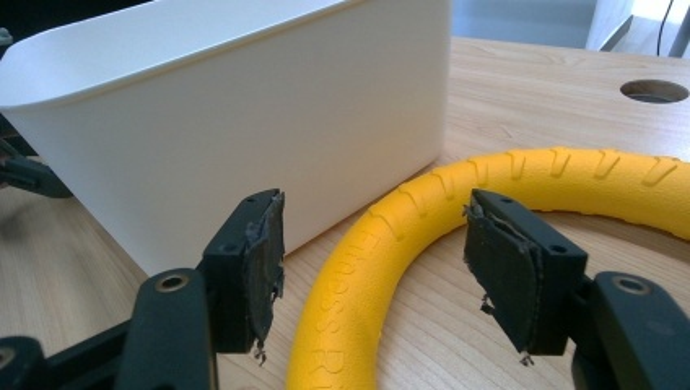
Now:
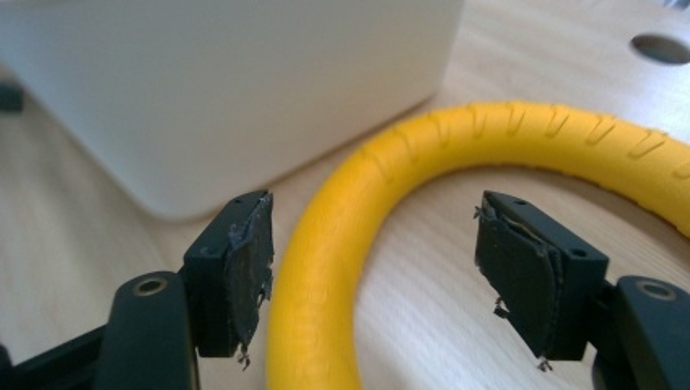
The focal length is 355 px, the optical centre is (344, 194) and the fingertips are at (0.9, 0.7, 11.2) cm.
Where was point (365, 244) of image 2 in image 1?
[384, 300]
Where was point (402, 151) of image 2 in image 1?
[410, 208]
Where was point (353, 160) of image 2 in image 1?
[362, 221]
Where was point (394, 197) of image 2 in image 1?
[408, 254]
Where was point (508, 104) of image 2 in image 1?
[507, 153]
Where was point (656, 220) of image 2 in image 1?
out of view
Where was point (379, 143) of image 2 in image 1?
[386, 203]
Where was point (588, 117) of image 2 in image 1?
[590, 154]
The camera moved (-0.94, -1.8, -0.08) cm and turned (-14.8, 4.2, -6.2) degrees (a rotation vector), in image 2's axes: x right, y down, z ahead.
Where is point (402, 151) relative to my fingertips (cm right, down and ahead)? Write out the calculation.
Match in image 1: (410, 208)
Lens distortion: small
Corrected for the turn = (410, 208) rotated by (14.8, -4.2, 6.2) degrees = (388, 121)
Parallax in y = 121 - 151 = -30 px
Pixels from centre = 121 - 194 = -73 px
Depth = (focal length * move down - pixels from centre * move ahead) / parallax = (355 * (-1.8) - (-73) * (-0.08)) / (-30) = (-639 - 5.84) / (-30) = -644.84 / (-30) = 21.5 cm
Right of the camera = (x - centre x) * depth / focal length = (402 - 344) * 21.5 / 355 = 3.5 cm
Down from the camera = (y - centre y) * depth / focal length = (151 - 194) * 21.5 / 355 = -2.6 cm
From the fingertips = (right, down, depth) - fingertips = (3.5, -2.6, 21.5) - (0.9, 0.7, 11.2) = (2.6, -3.3, 10.3) cm
Would the fingertips close on that exact spot? no
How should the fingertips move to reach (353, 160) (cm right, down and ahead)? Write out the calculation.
Match in image 1: (362, 221)
Lens distortion: small
Corrected for the turn = (362, 221) rotated by (14.8, -4.2, 6.2) degrees = (338, 129)
Parallax in y = 129 - 160 = -31 px
Pixels from centre = 129 - 194 = -65 px
Depth = (focal length * move down - pixels from centre * move ahead) / parallax = (355 * (-1.8) - (-65) * (-0.08)) / (-31) = (-639 - 5.2) / (-31) = -644.2 / (-31) = 20.8 cm
Right of the camera = (x - centre x) * depth / focal length = (353 - 344) * 20.8 / 355 = 0.5 cm
Down from the camera = (y - centre y) * depth / focal length = (160 - 194) * 20.8 / 355 = -2.0 cm
From the fingertips = (right, down, depth) - fingertips = (0.5, -2.0, 20.8) - (0.9, 0.7, 11.2) = (-0.4, -2.7, 9.6) cm
Would the fingertips close on that exact spot? no
